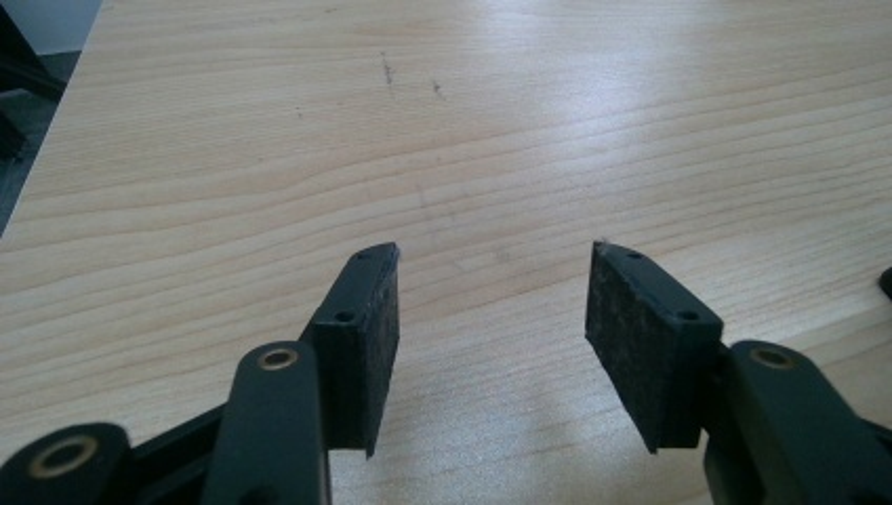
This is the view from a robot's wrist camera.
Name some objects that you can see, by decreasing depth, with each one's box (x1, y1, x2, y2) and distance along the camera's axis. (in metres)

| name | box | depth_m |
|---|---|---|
| black object | [0, 114, 25, 160] | 1.058 |
| black object | [0, 244, 400, 505] | 0.071 |
| black object | [587, 242, 892, 503] | 0.064 |

